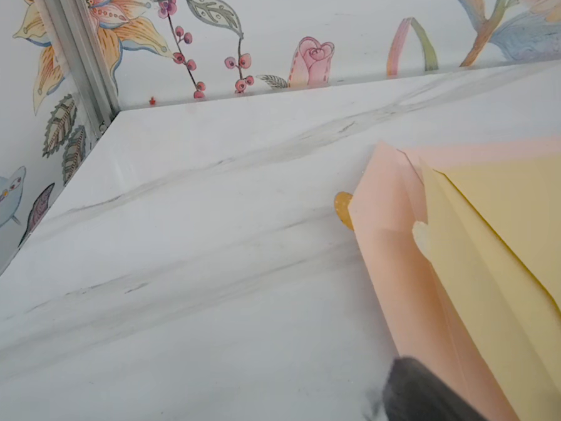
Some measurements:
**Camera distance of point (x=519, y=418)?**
19.9 cm

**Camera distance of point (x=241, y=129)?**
41.9 cm

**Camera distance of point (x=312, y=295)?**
26.7 cm

